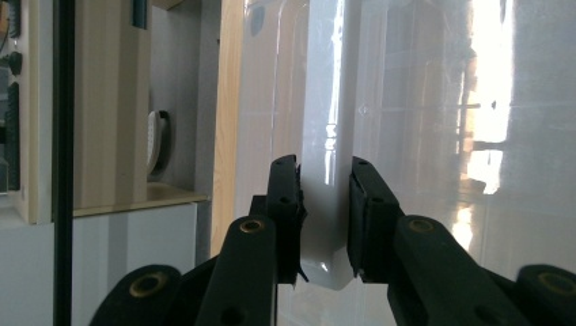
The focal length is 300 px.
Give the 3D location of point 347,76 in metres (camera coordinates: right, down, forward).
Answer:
(0.019, -0.028, 0.096)

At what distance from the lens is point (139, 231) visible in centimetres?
131.7

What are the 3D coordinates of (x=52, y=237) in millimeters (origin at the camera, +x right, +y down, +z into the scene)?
(-878, 281, 1090)

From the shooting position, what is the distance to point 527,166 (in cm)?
22.6

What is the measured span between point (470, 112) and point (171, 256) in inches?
58.43

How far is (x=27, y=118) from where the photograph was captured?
3.504 ft

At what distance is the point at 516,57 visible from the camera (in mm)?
229

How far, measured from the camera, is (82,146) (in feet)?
3.796

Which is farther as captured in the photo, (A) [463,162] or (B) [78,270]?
(B) [78,270]

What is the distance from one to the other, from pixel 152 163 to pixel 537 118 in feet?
6.165

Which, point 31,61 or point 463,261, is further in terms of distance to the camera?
point 31,61

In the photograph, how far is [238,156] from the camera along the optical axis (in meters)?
0.463

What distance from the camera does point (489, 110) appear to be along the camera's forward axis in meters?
0.242

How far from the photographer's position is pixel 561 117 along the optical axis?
0.699 ft

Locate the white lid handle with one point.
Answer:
(326,122)

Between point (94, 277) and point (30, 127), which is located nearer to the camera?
point (30, 127)

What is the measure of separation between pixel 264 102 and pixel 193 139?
1.332m

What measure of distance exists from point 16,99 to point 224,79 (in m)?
1.212
